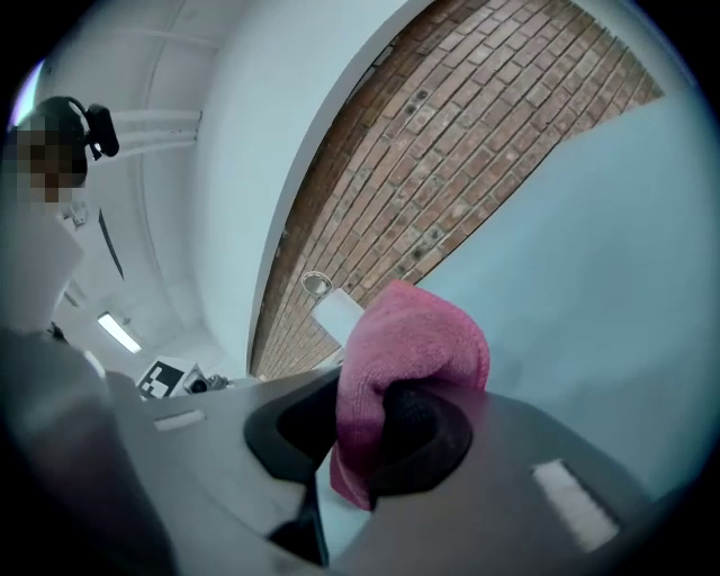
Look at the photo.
Range to the spot at pixel (324, 244)?

Its depth is about 0.789 meters.

How much depth separates the spot at pixel (442, 196) from the spot at pixel (350, 287)?

The gap is 0.322 meters.

Is there a pink cloth in view? (Y/N)

Y

